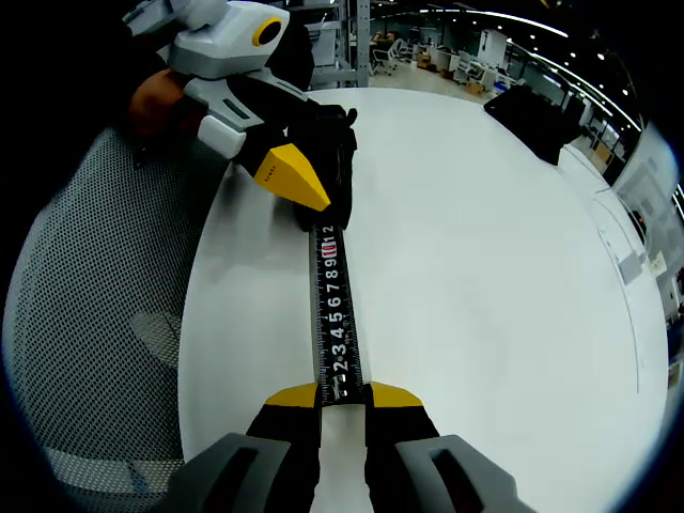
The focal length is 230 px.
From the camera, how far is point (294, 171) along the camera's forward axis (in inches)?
4.93

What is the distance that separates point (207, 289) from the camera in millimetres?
158

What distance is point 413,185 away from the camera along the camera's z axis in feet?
0.67

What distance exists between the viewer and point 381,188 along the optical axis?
20.2cm

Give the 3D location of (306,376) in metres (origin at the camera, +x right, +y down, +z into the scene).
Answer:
(-0.024, 0.067, 0.129)

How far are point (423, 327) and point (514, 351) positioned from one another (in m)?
0.08

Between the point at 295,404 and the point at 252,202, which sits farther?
the point at 252,202

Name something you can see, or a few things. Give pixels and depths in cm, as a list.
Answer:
- blade [332,310]: 12.6 cm
- case [330,134]: 13.5 cm

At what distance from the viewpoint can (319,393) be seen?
0.315 feet

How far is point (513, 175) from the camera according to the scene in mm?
226

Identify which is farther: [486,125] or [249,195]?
[486,125]

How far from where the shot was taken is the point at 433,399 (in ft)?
0.39

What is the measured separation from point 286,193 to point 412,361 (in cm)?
13.4

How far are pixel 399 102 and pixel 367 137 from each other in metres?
0.17

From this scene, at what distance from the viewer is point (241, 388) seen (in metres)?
0.12

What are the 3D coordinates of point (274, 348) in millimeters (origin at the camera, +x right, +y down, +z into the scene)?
(-46, 52, 137)

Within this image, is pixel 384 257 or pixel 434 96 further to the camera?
pixel 434 96
